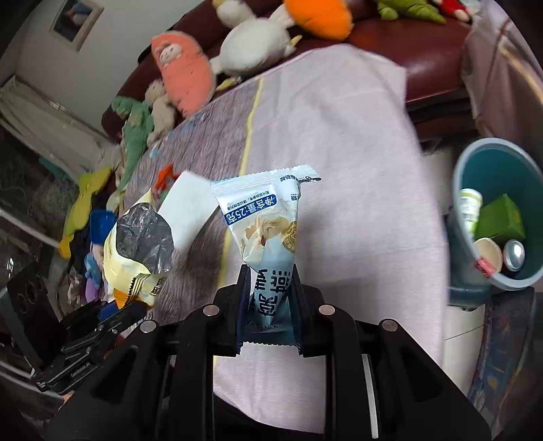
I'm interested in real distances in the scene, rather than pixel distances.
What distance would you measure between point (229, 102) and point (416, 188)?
19.95 inches

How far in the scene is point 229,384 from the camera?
0.199 m

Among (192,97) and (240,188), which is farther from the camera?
(192,97)

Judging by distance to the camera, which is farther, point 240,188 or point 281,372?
point 281,372

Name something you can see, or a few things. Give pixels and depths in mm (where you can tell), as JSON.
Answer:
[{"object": "teal bin", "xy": [475, 169]}, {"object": "dark red headboard", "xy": [424, 64]}, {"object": "blue-and-white snack packet", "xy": [268, 244], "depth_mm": 94}, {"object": "lilac bedspread", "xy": [339, 169], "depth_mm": 243}]

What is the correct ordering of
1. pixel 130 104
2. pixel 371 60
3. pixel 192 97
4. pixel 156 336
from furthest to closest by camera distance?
pixel 130 104, pixel 192 97, pixel 371 60, pixel 156 336

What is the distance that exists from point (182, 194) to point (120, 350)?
0.363 meters

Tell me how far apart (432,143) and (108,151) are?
1.909 meters

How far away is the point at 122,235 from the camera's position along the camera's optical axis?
0.465 ft

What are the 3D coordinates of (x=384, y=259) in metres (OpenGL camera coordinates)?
(0.111, -0.039, -0.177)

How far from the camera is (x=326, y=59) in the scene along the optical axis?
0.355m

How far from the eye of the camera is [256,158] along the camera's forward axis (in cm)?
34.0

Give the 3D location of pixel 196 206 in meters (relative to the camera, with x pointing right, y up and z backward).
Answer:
(-0.127, 0.022, -0.355)

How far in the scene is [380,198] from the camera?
0.659 feet

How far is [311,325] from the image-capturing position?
71 millimetres

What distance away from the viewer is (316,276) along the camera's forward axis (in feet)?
0.682

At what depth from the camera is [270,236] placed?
3.73 inches

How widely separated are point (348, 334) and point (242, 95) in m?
0.568
